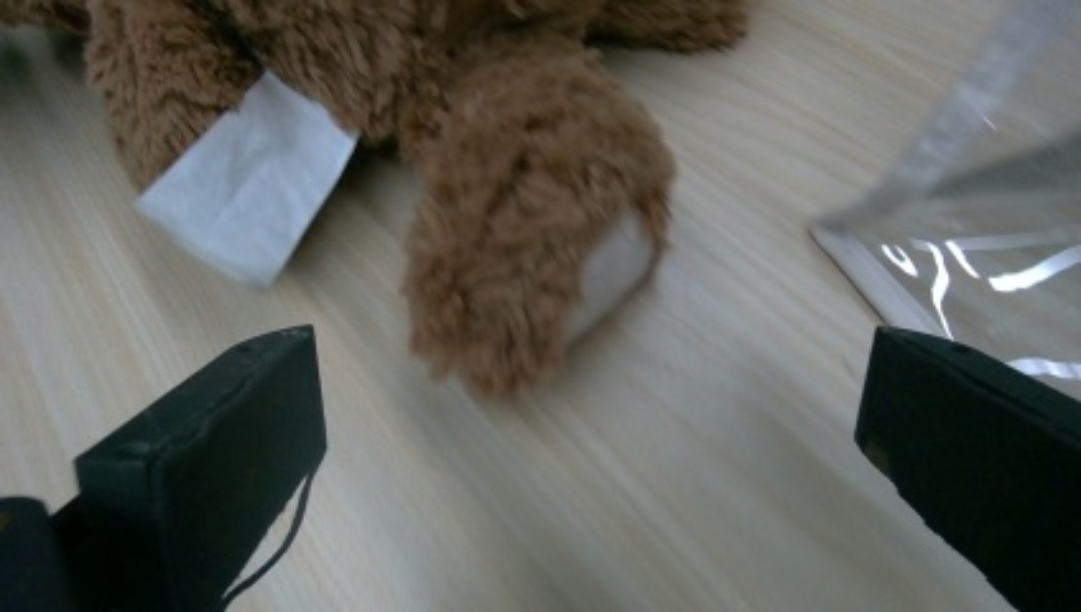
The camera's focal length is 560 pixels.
Question: Does a 2.7 in opening suffice to grasp the white tag across its width?
Answer: Yes.

Question: Need the white tag's length.
Answer: Probably 2 in.

